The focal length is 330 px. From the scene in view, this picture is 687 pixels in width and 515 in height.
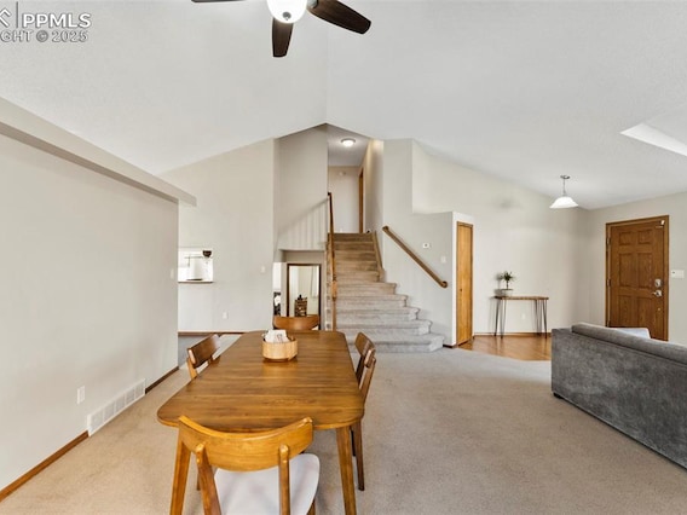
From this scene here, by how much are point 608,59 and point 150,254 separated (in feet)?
15.5

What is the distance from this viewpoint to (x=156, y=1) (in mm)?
2338

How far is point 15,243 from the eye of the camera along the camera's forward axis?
1.92m

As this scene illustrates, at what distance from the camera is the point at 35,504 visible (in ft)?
5.69

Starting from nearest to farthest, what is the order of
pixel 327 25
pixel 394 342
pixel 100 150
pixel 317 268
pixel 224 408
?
pixel 224 408 → pixel 100 150 → pixel 327 25 → pixel 394 342 → pixel 317 268

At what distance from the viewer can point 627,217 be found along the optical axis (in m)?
6.04

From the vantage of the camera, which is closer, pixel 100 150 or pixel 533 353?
pixel 100 150

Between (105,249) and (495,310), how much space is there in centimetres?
625

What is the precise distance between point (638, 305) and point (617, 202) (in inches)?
70.9

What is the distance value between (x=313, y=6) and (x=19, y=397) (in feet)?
9.75

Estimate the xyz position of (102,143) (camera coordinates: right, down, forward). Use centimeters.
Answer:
(-264, -125, 351)

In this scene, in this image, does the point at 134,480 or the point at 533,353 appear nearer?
the point at 134,480

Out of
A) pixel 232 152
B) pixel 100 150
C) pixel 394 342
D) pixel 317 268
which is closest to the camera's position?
pixel 100 150

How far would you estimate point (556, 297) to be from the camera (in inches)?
264

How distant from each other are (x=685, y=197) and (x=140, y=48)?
23.3 feet

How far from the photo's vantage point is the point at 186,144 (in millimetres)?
4619

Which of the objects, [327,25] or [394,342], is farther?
[394,342]

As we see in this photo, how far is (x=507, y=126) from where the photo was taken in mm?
4564

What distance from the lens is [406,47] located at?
11.5 ft

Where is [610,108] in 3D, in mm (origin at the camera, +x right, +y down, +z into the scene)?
(2783, -1565, 3653)

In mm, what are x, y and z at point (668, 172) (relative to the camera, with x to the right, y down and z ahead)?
(4301, -1132, 4674)

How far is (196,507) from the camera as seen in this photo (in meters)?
1.78

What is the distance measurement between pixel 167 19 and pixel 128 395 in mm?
3211
